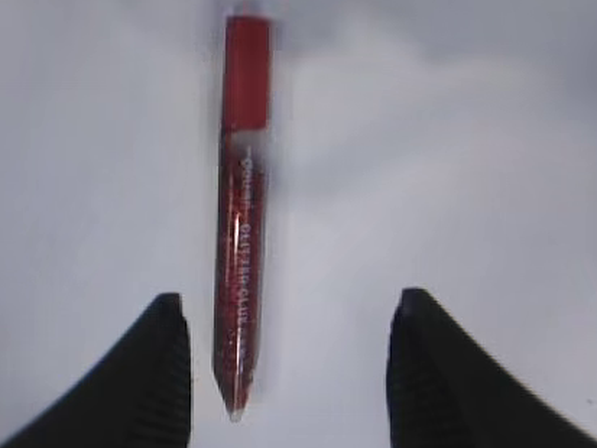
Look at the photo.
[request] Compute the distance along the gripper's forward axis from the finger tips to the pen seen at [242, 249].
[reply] Roughly 88 mm ahead of the tips.
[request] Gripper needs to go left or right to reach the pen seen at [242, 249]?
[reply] Left for the pen seen at [242, 249].
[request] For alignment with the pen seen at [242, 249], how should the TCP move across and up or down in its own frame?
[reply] It's 12 mm left and 42 mm down in the gripper's frame.
